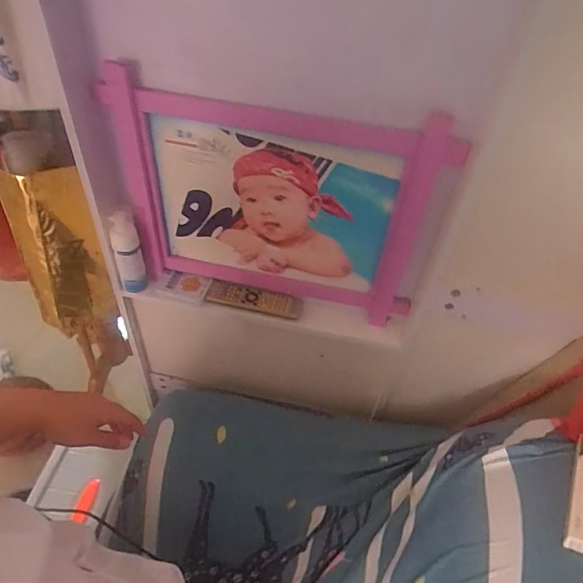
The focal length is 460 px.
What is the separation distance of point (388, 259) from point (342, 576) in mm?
544

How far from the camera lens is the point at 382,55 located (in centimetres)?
64.6

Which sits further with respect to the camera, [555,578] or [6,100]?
[6,100]

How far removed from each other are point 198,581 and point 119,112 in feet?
2.68

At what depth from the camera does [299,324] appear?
34.62 inches

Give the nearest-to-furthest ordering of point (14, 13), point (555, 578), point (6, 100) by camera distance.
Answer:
point (555, 578), point (14, 13), point (6, 100)

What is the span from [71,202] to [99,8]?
32.1 cm

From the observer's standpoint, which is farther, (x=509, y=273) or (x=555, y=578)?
(x=509, y=273)

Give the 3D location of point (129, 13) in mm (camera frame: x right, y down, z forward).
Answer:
(-226, -388, 643)

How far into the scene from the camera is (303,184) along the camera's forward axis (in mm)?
715

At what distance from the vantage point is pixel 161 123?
2.326ft

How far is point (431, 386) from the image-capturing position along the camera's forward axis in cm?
93.1

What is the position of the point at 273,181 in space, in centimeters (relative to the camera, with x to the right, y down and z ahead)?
(-2.9, -17.2, 72.3)

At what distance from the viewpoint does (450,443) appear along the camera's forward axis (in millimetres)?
759

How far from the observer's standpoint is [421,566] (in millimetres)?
635

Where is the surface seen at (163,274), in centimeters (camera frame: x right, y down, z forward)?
(-25.1, -3.3, 90.5)

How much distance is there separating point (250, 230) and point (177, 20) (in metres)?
0.34

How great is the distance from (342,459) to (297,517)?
0.451ft

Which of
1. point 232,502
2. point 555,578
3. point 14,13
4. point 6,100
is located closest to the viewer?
point 555,578

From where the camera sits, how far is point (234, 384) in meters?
1.11

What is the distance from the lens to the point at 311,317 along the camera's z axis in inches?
34.45

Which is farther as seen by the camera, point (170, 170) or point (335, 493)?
point (335, 493)

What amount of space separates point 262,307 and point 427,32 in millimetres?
512
